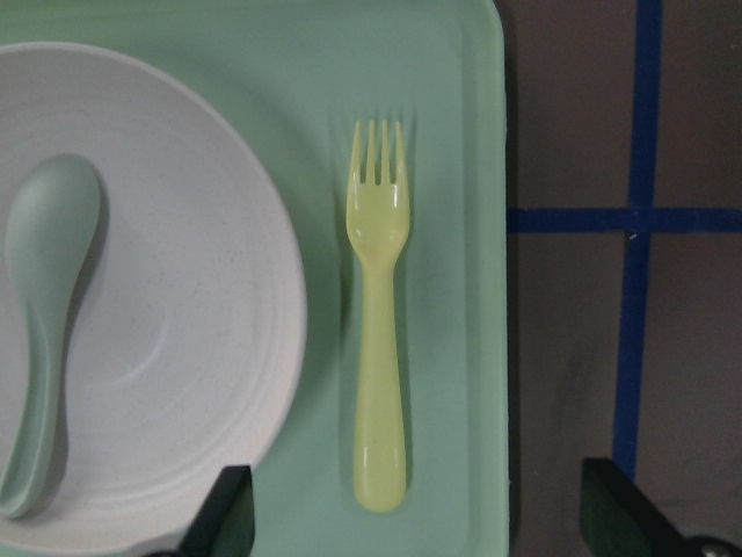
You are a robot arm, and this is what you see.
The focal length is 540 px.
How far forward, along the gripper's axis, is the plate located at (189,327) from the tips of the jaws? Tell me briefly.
Close to 6.4 cm.
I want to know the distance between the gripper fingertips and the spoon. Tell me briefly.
16.8 cm.
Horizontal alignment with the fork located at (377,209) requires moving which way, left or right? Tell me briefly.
My answer: left.
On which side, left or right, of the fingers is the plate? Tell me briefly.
The plate? left.
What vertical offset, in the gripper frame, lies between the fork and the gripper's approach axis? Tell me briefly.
I'd say 8.0 cm up.
